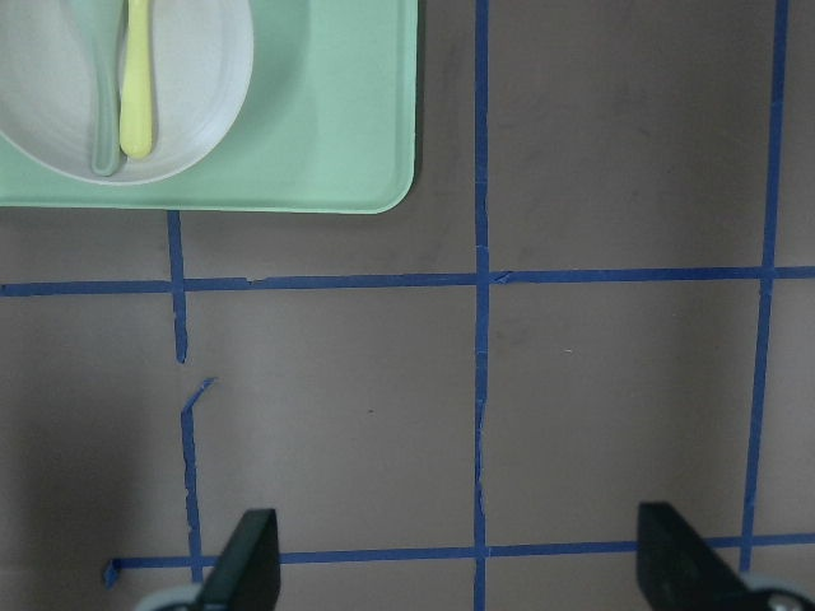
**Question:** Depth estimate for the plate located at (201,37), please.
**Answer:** 44.5 cm

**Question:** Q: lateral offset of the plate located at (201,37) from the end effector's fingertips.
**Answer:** left 17.2 cm

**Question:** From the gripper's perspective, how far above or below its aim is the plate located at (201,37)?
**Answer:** up 23.1 cm

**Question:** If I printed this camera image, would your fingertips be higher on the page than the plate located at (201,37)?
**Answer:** no

